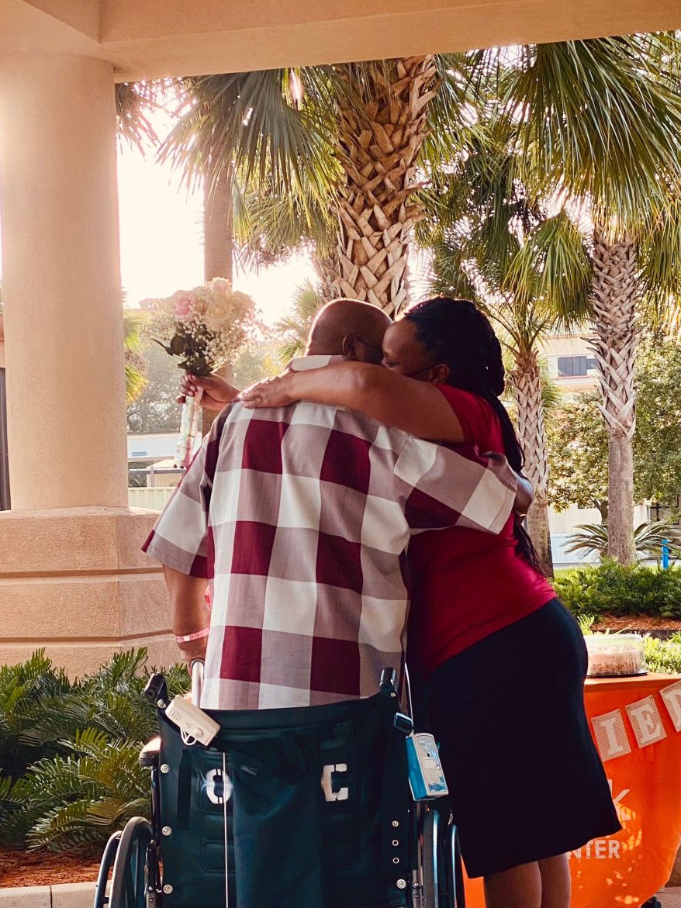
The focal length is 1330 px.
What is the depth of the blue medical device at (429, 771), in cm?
297.5
